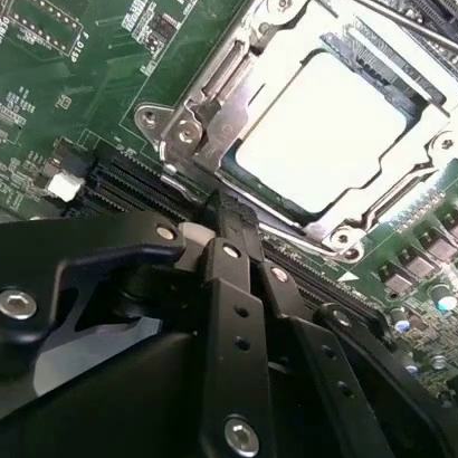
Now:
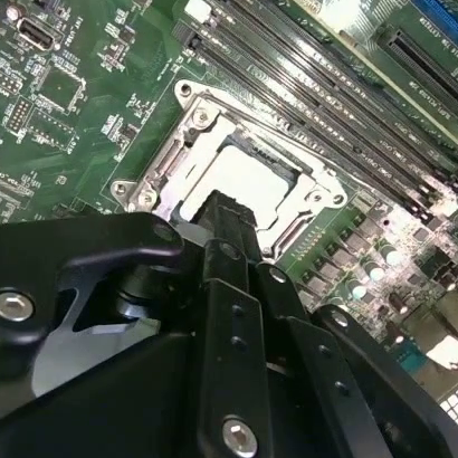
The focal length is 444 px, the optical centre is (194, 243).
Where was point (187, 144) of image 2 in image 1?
[254, 50]
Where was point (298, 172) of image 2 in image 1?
[425, 102]
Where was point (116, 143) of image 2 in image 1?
[145, 46]
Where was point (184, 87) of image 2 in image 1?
out of view
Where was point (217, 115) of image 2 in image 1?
[307, 0]
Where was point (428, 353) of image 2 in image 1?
out of view
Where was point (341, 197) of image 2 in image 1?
out of view
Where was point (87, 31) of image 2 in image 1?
out of view
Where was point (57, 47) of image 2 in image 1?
out of view
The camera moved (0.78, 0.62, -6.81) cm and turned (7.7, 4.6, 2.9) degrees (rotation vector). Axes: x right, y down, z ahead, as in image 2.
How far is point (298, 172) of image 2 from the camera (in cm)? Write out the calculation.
In image 1: (425, 102)
Lens distortion: small
Without the rotation = (425, 102) rotated by (-7.7, -4.6, -2.9) degrees = (369, 159)
Disparity in x = 369 - 298 = 71 px
Pixels from centre = 369 - 194 = 175 px
Depth = (focal length * move right - pixels from centre * move ahead) / disparity = (444 * 0.78 - 175 * (-6.81)) / 71 = (346.32 - (-1191.75)) / 71 = 1538.07 / 71 = 21.7 cm
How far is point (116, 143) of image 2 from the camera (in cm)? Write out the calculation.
In image 1: (145, 46)
Lens distortion: small
Without the rotation = (145, 46) rotated by (-7.7, -4.6, -2.9) degrees = (104, 115)
Disparity in y = 115 - 143 = -28 px
Pixels from centre = 115 - 243 = -128 px
Depth = (focal length * move down - pixels from centre * move ahead) / disparity = (444 * 0.62 - (-128) * (-6.81)) / (-28) = (275.28 - 871.68) / (-28) = -596.4 / (-28) = 21.3 cm
